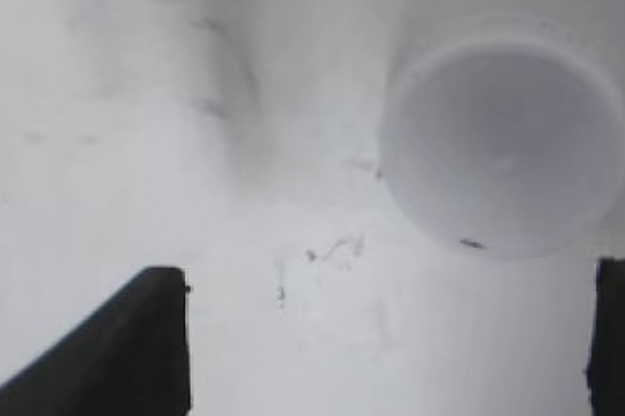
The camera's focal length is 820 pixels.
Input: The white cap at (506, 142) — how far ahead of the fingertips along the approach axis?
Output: 0.017 m
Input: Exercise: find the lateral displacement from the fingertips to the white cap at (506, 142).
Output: right 0.018 m
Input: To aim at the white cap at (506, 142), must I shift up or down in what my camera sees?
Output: up
